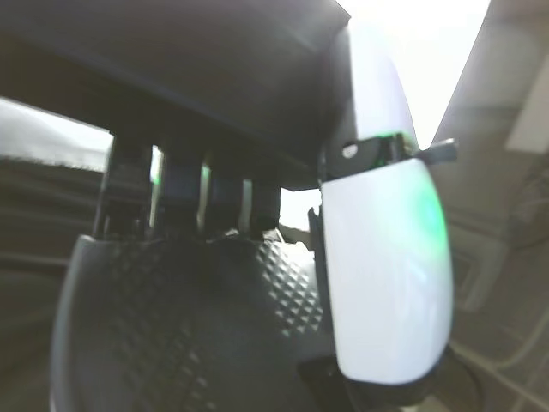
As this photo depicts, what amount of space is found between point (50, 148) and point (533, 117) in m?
2.151

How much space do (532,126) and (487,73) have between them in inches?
16.62

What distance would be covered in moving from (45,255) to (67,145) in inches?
12.10

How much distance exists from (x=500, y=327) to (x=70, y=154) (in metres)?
1.955

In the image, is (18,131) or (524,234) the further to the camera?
(524,234)

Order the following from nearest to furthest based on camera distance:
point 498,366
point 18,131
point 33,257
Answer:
point 18,131, point 33,257, point 498,366

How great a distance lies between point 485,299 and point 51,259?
1.904m

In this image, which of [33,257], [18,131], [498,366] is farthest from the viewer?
[498,366]

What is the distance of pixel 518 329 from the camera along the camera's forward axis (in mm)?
1469

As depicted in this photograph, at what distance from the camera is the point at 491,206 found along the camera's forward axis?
1607 millimetres

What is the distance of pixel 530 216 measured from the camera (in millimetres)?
1521

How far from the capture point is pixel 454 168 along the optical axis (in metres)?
1.715

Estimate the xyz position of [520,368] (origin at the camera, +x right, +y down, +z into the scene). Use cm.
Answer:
(122.9, 73.8, 142.9)

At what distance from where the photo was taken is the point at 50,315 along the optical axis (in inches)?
19.48

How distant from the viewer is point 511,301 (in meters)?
1.506

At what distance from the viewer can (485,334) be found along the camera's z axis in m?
1.534

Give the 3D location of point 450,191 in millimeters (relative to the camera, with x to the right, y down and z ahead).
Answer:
(1011, -209, 1711)

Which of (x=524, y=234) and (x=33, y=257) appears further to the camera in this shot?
(x=524, y=234)

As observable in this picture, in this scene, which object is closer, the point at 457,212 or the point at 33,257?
the point at 33,257

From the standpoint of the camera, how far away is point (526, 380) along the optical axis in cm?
140.7

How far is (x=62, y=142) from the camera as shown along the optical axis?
0.336 metres

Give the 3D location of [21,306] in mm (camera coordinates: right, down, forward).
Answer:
(-447, 137, 471)

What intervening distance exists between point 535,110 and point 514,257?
0.843 metres
